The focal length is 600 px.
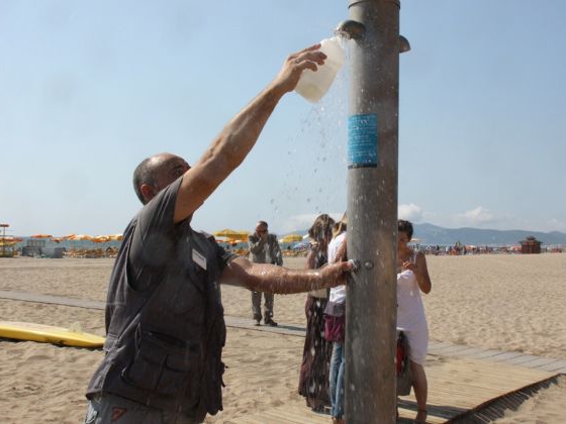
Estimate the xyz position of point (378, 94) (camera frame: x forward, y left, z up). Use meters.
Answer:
(2.42, -0.39, 0.48)

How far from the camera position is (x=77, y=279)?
23174 mm

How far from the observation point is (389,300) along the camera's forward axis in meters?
2.43

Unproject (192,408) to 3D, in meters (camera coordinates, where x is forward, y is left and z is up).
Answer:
(2.31, 0.34, -0.75)

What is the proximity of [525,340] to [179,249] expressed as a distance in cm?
850

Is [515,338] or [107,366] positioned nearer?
[107,366]

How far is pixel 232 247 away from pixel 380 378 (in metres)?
58.1

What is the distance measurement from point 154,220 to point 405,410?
12.2 ft

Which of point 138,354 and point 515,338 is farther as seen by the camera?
point 515,338

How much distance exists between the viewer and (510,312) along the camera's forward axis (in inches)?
512

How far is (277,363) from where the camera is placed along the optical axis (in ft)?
24.4

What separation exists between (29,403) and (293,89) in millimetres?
4848

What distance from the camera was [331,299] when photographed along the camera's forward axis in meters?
4.76

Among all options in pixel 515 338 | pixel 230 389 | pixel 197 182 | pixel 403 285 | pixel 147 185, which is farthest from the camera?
pixel 515 338

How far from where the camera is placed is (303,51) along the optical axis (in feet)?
7.37

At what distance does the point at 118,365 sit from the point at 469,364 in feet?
18.7

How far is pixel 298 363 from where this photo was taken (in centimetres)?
742

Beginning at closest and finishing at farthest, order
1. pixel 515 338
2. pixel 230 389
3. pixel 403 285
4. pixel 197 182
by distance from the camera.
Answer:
pixel 197 182, pixel 403 285, pixel 230 389, pixel 515 338

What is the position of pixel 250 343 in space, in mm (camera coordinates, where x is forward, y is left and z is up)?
(8861, 479, -1934)

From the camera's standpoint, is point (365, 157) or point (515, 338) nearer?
point (365, 157)

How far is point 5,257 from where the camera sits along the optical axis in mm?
46892

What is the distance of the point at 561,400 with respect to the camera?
19.2 feet

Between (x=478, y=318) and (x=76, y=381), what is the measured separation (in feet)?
26.9
